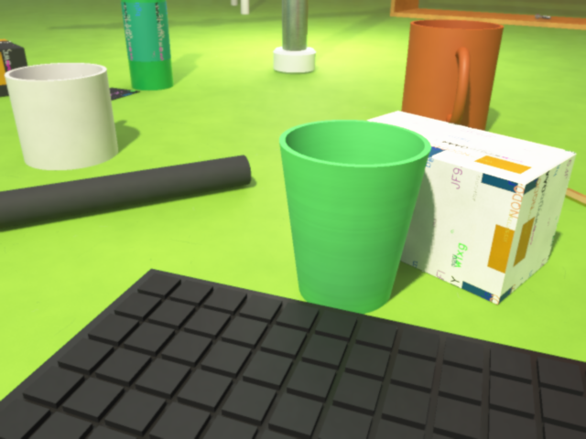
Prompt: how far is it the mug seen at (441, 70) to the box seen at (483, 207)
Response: Somewhere around 272 mm.

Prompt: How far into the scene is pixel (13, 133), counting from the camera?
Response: About 551 mm from the camera.

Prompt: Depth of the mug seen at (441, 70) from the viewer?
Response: Close to 504 mm.

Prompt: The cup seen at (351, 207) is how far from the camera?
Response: About 239 mm.

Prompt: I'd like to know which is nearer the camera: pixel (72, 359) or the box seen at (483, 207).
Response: That would be pixel (72, 359).

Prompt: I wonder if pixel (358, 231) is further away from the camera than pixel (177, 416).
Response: Yes.

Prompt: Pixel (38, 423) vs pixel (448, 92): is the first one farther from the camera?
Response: No.

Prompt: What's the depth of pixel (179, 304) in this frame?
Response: The depth is 255 mm.

